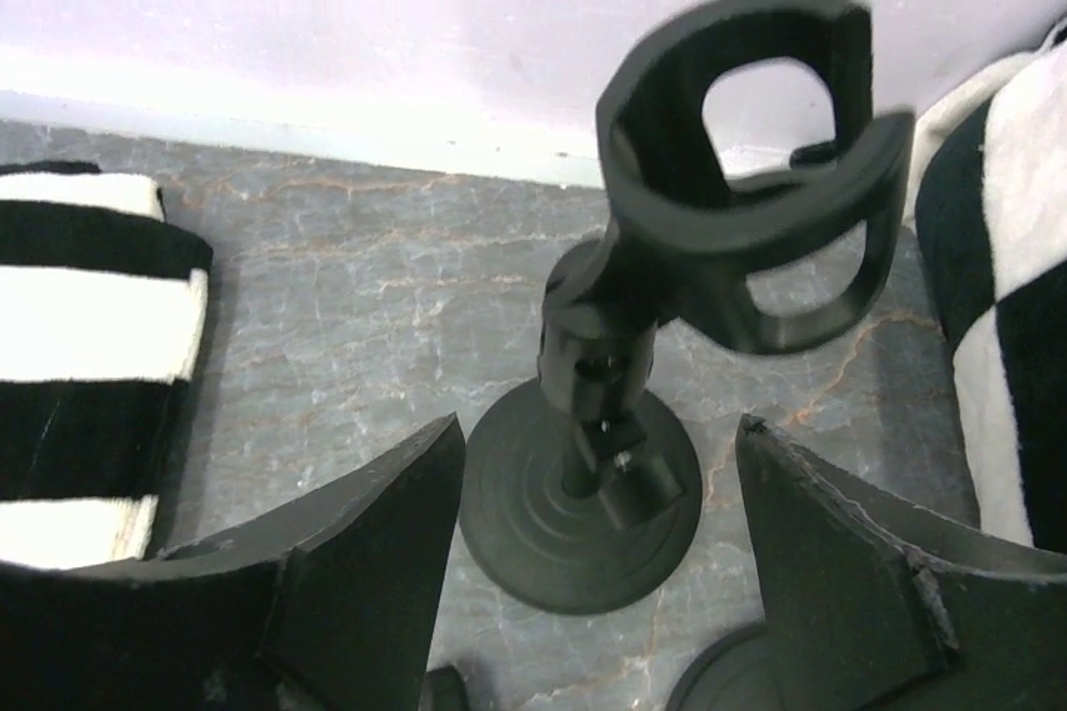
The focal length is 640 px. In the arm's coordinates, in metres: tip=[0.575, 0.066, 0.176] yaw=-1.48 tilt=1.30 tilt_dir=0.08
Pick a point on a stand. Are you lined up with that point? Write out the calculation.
Stand: at (580, 499)
Spot straight below the gripper: (599, 429)
Gap right in the picture ~ 0.000 m
Gap up in the picture ~ 0.010 m, after correcting for the viewing angle (in raw pixels, the point is below the landing spot)
Picture right, in the arm's axes = (cos(yaw), sin(yaw)) = (cos(-1.48), sin(-1.48)) = (0.091, -0.996)
Picture up, in the arm's axes = (-sin(yaw), cos(yaw)) = (0.996, 0.091)
Move = gap right * picture right + gap up * picture up = 0.000 * (0.091, -0.996) + 0.010 * (0.996, 0.091) = (0.010, 0.001) m
New position = tip + move = (0.575, 0.066) + (0.010, 0.001) = (0.585, 0.067) m
Distance to move = sqrt(0.010**2 + 0.001**2) = 0.010 m
Lined up (within 0.02 m)? 0.010 < 0.02, so yes
